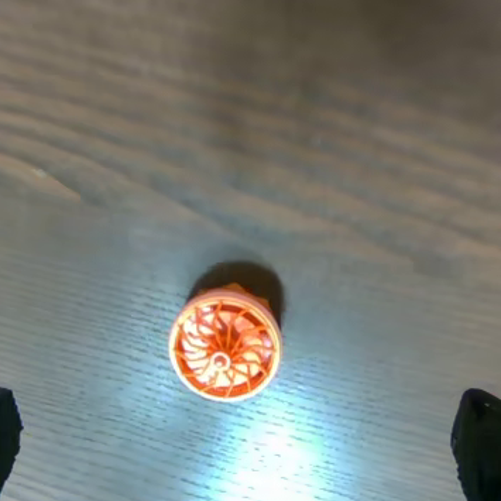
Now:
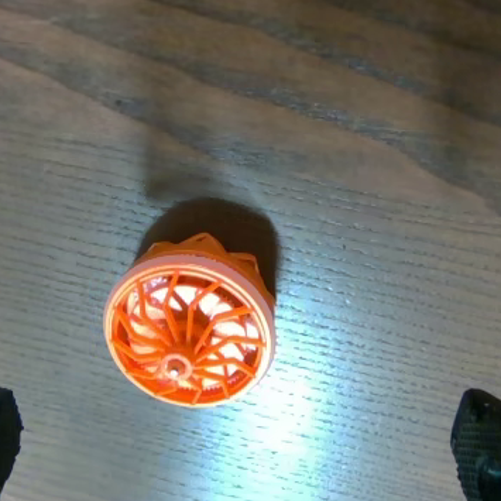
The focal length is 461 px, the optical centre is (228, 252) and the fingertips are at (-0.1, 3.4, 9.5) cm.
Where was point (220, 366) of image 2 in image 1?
[246, 366]
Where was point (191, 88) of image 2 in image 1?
[231, 193]
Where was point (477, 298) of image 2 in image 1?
[412, 328]
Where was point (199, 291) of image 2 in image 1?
[233, 315]
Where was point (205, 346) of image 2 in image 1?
[237, 351]
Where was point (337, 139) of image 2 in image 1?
[319, 224]
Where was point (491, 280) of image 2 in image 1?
[420, 315]
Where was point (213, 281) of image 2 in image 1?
[244, 308]
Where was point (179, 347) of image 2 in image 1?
[222, 349]
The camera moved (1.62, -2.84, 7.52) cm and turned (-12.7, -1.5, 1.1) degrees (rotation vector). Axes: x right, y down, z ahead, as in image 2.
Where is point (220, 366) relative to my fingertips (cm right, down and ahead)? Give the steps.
Same point in image 1: (246, 366)
Lens distortion: small
With the camera's turn undone = (246, 366) rotated by (12.7, 1.5, -1.1) degrees = (259, 261)
Parallax in y = 261 - 366 = -105 px
Pixels from centre = 261 - 252 = 9 px
Depth = (focal length · move down - pixels from centre · move ahead) / parallax = (461 · (-2.84) - 9 · 7.52) / (-105) = (-1309.24 - 67.68) / (-105) = -1376.92 / (-105) = 13.1 cm
Right of the camera = (x - centre x) · depth / focal length = (220 - 228) · 13.1 / 461 = -0.2 cm
Down from the camera = (y - centre y) · depth / focal length = (366 - 252) · 13.1 / 461 = 3.2 cm
Offset = (right, down, depth) - fingertips = (-0.2, 3.2, 13.1) - (-0.1, 3.4, 9.5) = (-0.1, -0.2, 3.6) cm
If I closed now, would that point be between the fingertips? no
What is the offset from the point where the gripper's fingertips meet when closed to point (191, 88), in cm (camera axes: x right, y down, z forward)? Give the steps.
Same point in image 1: (231, 193)
Lens distortion: small
With the camera's turn undone = (231, 193) rotated by (12.7, 1.5, -1.1) degrees = (241, 84)
Parallax in x = 241 - 191 = 50 px
Pixels from centre = 241 - 228 = 13 px
Depth = (focal length · move right - pixels from centre · move ahead) / parallax = (461 · 1.62 - 13 · 7.52) / 50 = (746.82 - 97.76) / 50 = 649.06 / 50 = 13.0 cm
Right of the camera = (x - centre x) · depth / focal length = (191 - 228) · 13.0 / 461 = -1.0 cm
Down from the camera = (y - centre y) · depth / focal length = (88 - 252) · 13.0 / 461 = -4.6 cm
Offset = (right, down, depth) - fingertips = (-1.0, -4.6, 13.0) - (-0.1, 3.4, 9.5) = (-0.9, -8.0, 3.5) cm
If I closed now, would that point be between the fingertips? no
